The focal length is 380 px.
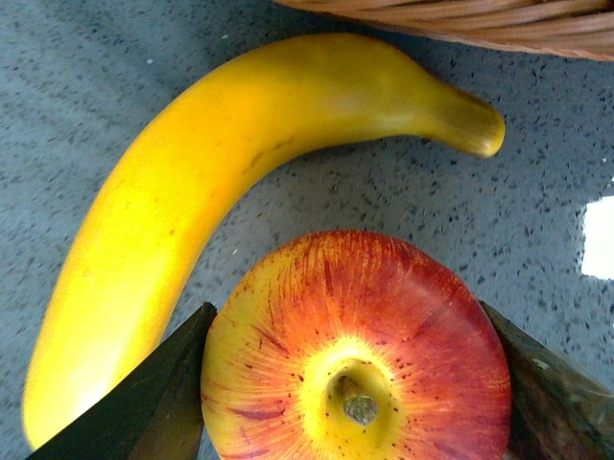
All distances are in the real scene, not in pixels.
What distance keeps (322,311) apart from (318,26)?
136mm

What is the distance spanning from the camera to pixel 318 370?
0.237 feet

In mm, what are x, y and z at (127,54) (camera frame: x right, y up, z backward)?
(-82, 83, -174)

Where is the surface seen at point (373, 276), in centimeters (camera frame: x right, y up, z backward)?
(1.3, -0.8, -7.3)

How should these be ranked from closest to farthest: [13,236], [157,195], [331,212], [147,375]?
[147,375] → [157,195] → [331,212] → [13,236]

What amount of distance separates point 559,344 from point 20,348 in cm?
21.7

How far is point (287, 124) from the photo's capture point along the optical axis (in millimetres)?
121

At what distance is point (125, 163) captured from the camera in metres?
0.123

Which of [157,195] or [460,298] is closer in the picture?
[460,298]

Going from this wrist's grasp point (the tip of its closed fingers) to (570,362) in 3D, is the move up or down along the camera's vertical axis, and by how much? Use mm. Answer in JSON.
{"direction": "down", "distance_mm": 23}

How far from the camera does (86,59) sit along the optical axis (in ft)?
0.580

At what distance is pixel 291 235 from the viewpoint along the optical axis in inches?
5.99

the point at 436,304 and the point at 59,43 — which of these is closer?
the point at 436,304

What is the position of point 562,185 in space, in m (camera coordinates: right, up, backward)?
(0.094, 0.018, -0.139)

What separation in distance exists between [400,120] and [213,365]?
0.094 meters

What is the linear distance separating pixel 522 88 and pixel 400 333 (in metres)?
0.124

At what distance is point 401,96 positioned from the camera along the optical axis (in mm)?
121

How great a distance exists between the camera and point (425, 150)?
0.484ft

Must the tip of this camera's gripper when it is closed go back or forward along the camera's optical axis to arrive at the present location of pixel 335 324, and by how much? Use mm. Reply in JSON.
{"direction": "back", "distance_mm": 30}

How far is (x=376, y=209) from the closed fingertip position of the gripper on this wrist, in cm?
5.9

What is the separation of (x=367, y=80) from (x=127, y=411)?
0.109 m

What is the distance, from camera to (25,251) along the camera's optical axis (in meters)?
0.170

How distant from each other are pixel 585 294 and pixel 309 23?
15.0 cm

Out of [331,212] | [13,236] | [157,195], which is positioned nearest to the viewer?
[157,195]

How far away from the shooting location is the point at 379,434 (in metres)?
0.071

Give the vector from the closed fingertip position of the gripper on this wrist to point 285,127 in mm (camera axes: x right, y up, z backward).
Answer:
(-16, 56, -20)

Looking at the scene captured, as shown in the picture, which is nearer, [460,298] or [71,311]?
[460,298]
